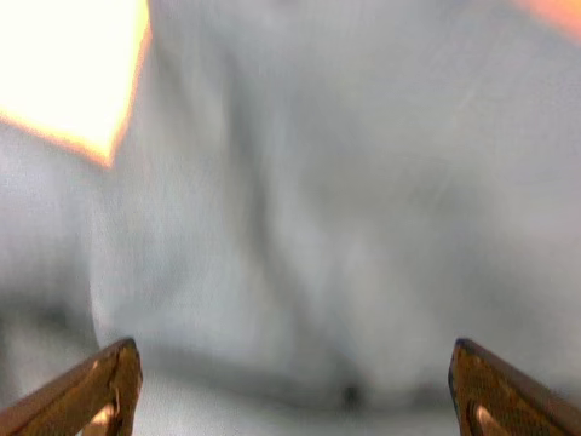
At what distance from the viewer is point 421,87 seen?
0.699 ft

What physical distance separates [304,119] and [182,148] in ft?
0.21

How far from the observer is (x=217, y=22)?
0.20 meters

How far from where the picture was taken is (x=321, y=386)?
8.23 inches

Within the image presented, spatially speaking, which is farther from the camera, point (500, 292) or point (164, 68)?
point (500, 292)

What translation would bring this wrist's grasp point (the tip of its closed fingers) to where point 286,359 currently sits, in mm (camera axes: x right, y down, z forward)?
(-3, 40, 111)

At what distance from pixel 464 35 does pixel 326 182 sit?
0.11 m

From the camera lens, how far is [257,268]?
20.3cm

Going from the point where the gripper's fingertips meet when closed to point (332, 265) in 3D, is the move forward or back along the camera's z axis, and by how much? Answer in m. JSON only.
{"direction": "forward", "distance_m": 0.113}

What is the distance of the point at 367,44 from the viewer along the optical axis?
20.8 centimetres

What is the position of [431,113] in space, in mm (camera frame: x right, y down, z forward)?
(78, -58, 214)

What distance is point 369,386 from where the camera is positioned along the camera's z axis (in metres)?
0.21

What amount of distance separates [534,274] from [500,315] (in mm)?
32

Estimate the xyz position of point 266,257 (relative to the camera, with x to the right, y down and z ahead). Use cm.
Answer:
(-1.2, 2.0, 20.3)

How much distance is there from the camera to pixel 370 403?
0.700ft

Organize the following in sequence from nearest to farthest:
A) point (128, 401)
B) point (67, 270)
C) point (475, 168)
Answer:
point (128, 401), point (67, 270), point (475, 168)

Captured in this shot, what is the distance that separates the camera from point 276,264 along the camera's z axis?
20.4 centimetres

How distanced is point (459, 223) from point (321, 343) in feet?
0.33

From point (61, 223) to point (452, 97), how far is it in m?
0.21

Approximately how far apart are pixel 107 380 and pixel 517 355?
0.23 meters

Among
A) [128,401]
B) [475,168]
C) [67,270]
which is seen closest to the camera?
[128,401]

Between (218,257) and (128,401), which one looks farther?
(218,257)

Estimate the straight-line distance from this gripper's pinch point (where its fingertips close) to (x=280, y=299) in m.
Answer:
0.11

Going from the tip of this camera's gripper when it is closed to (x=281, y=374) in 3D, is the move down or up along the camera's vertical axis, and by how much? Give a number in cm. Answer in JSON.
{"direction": "down", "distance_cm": 4.8}

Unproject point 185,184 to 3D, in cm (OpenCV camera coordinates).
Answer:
(-5.2, -1.7, 19.7)

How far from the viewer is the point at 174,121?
7.70 inches
